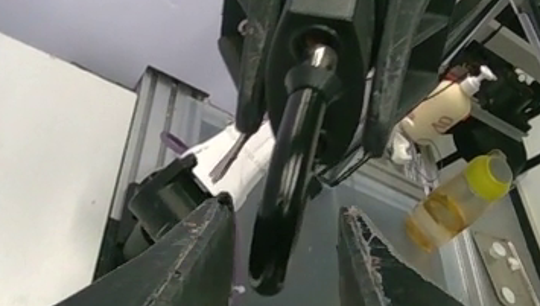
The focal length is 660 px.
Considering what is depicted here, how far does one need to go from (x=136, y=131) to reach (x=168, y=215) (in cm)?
24.8

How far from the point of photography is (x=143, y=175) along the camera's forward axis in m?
0.779

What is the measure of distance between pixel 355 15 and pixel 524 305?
2671 millimetres

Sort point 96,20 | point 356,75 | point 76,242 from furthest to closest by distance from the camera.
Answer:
point 96,20 → point 76,242 → point 356,75

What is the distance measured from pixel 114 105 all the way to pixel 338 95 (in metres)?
0.695

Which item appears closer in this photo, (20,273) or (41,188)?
(20,273)

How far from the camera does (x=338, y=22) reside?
0.163 meters

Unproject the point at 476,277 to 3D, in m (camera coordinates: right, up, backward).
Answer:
(0.326, -0.196, -1.023)

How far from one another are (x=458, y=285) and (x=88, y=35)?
639mm

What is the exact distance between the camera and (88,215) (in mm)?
706

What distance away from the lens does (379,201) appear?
3.337ft

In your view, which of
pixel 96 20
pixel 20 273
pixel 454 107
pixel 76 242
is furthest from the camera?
pixel 454 107

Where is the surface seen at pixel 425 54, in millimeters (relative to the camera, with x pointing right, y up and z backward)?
(55, 35, -229)

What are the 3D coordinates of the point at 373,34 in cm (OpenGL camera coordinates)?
(3.0, 3.4, -18.6)

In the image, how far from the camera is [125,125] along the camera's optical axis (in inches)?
32.26

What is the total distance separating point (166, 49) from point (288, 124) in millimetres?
760

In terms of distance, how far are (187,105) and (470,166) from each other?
400mm

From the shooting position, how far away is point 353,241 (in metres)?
0.116

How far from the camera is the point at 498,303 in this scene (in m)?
2.482

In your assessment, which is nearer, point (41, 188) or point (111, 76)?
point (41, 188)

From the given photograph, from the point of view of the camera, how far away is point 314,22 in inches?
6.47

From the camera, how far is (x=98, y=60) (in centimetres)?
89.4

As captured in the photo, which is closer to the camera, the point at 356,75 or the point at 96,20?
the point at 356,75
